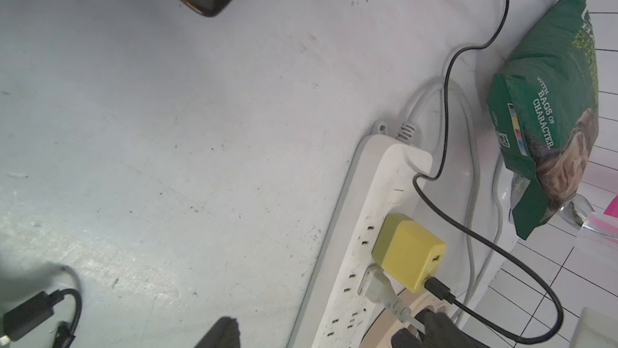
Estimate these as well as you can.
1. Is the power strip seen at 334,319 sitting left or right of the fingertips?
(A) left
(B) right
(B)
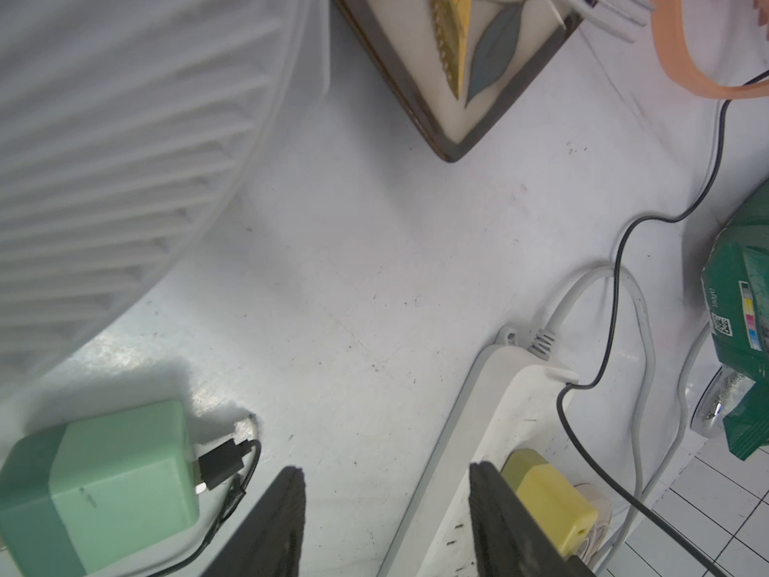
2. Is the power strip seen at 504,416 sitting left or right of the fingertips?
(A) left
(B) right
(B)
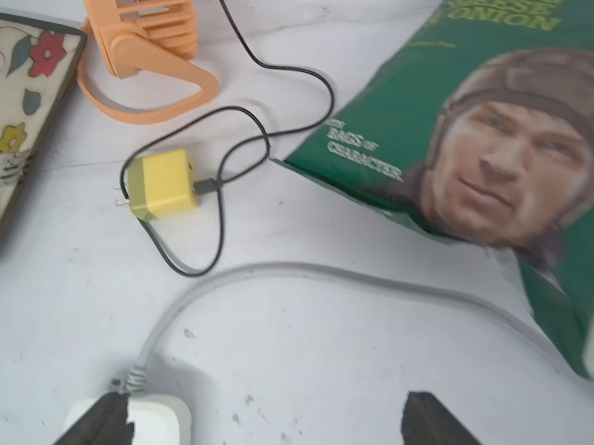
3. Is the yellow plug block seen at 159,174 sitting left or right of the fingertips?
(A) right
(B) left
(B)
